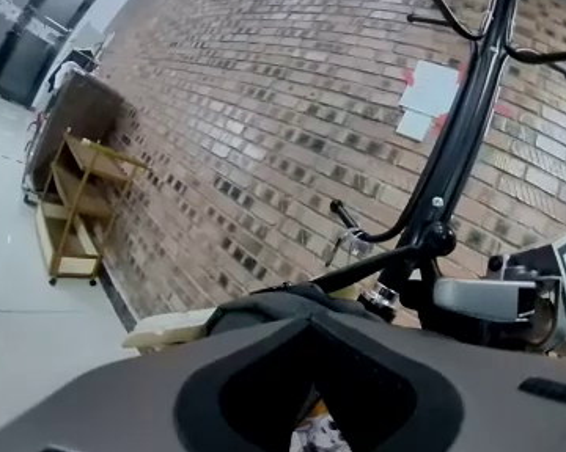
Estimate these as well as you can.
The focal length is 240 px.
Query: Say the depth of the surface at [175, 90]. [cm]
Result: Depth: 123.0cm.
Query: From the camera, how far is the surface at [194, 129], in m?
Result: 1.075m from the camera.
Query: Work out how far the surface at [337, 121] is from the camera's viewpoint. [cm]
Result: Around 75.2cm.
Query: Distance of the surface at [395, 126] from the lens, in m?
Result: About 0.661m.
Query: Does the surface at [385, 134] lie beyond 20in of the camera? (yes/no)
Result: Yes.
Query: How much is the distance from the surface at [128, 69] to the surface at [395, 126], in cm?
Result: Roughly 227.6cm.
